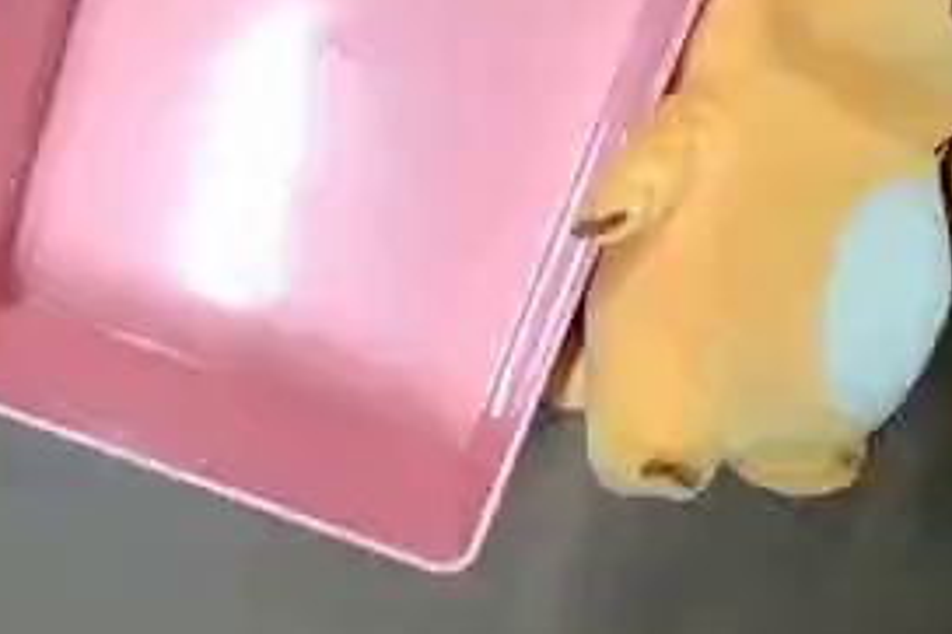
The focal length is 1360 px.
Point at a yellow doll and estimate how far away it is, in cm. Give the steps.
Pixel: (764, 313)
Opposite edges: (651, 115), (941, 195)
Apparent size = sqrt((941 - 651)^2 + (195 - 115)^2) = 301 px
True size ≈ 10.6 cm
Depth = focal length * true size / apparent size = 1360 * 10.6 / 301 = 47.9 cm
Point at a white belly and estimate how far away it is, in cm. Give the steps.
Pixel: (890, 260)
Opposite edges: (887, 187), (887, 418)
Apparent size = 418 - 187 = 231 px
True size ≈ 8.0 cm
Depth = focal length * true size / apparent size = 1360 * 8.0 / 231 = 47.1 cm
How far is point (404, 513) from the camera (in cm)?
53.2
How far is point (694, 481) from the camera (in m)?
0.46
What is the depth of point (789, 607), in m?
0.61
